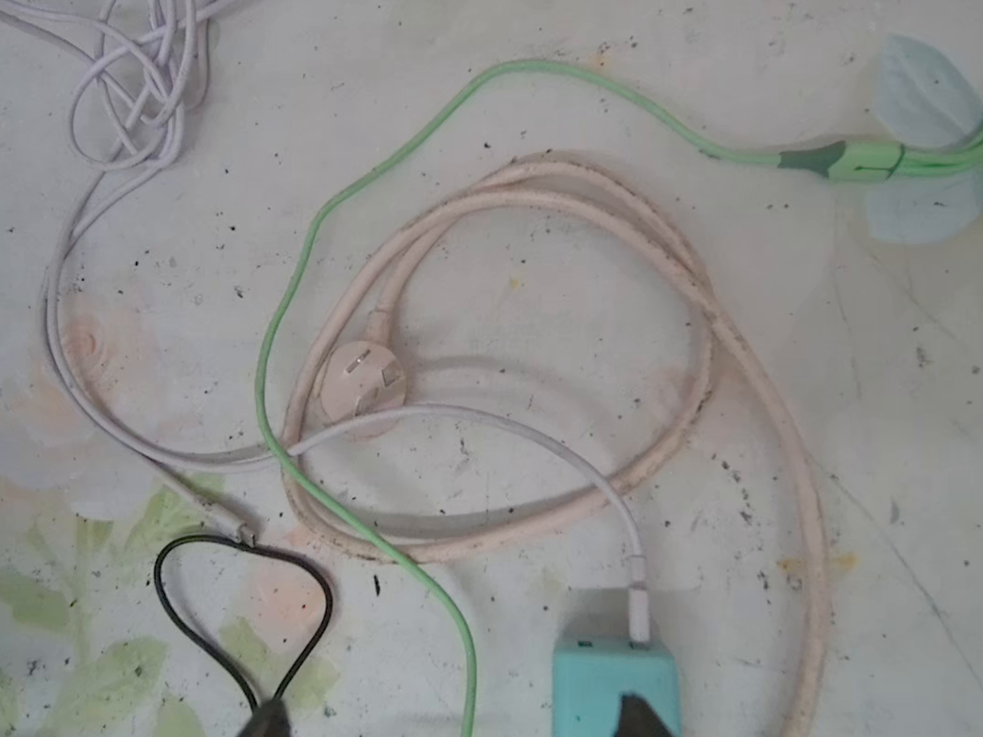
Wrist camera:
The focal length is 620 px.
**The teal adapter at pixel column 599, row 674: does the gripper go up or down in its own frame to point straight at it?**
down

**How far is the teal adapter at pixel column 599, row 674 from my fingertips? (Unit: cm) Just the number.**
12

